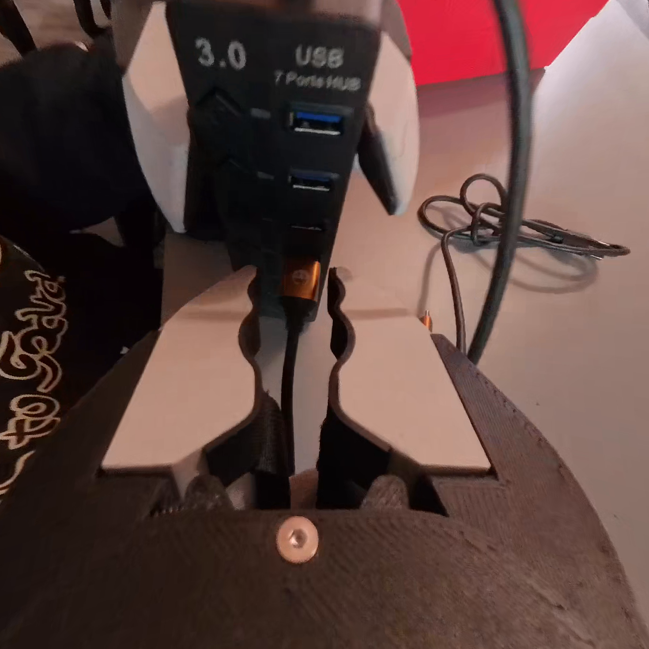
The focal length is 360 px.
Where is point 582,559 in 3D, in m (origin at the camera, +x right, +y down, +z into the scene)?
(0.037, 0.033, 0.058)

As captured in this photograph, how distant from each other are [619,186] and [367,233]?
0.24 metres

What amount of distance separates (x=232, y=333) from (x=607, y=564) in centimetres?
8.0

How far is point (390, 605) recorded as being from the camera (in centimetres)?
4.8

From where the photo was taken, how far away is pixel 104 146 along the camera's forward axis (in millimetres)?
219

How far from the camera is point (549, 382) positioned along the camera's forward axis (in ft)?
0.80

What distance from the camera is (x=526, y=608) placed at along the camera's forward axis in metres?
0.05

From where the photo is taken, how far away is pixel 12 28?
1.600ft

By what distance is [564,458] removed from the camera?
0.23 metres

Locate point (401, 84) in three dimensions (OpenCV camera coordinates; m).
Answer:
(0.023, -0.076, 0.107)

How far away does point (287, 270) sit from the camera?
0.14 m

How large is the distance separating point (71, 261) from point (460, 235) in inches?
11.75

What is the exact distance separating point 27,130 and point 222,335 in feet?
0.80

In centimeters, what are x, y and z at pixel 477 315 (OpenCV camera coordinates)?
(10.2, -0.8, 25.2)

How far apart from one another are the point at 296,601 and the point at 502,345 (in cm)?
23.4

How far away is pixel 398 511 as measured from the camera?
5.7 centimetres

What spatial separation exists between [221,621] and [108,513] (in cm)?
2.5

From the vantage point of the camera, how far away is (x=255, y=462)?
7.9cm
